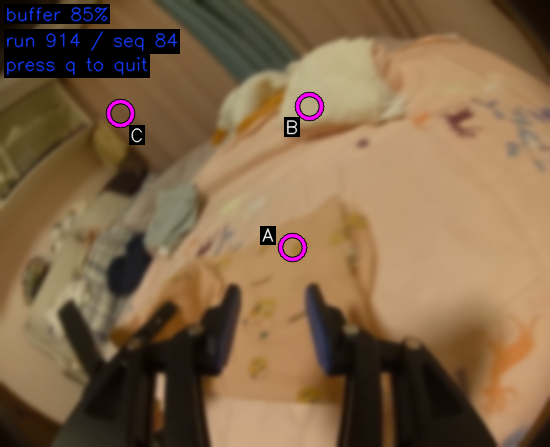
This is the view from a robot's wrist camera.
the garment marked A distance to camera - 0.269 m
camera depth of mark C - 1.095 m
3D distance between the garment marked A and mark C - 1.748 m
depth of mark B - 0.395 m
